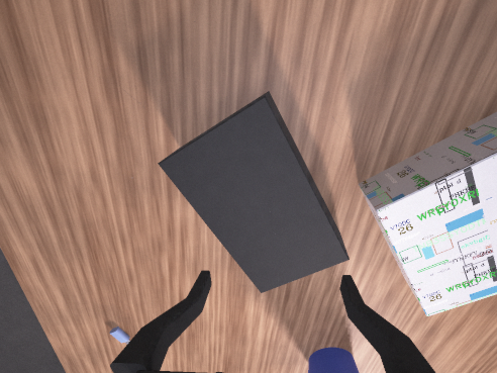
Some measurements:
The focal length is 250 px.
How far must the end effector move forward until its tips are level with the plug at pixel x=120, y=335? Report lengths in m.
0.089 m
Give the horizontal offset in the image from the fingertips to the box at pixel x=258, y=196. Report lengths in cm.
left 1.3 cm
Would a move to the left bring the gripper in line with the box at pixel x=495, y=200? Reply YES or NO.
NO
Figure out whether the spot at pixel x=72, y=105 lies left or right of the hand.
left
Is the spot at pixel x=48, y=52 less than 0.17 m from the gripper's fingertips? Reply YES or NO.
NO
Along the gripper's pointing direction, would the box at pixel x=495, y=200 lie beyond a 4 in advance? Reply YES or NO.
NO
